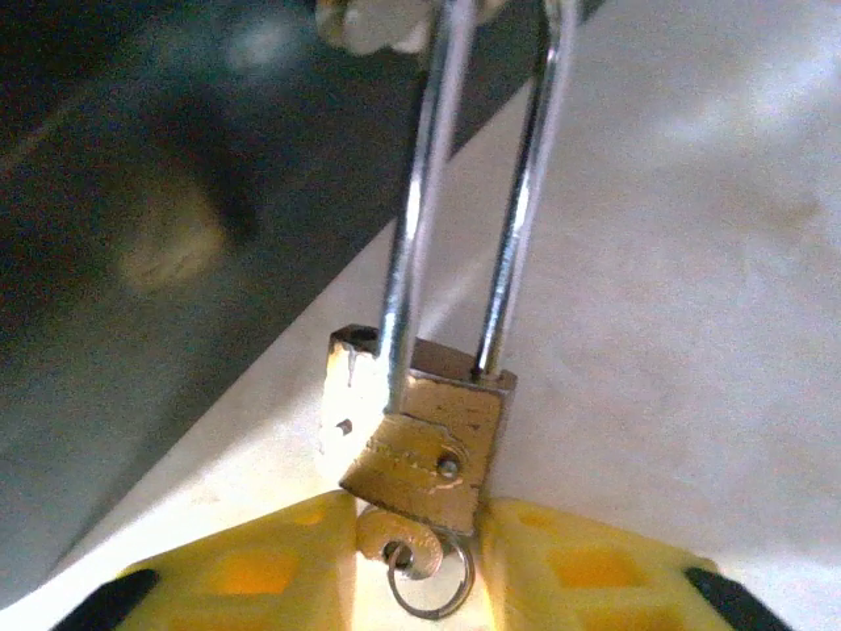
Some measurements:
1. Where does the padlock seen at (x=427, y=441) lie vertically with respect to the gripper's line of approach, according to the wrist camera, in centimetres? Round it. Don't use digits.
up two centimetres
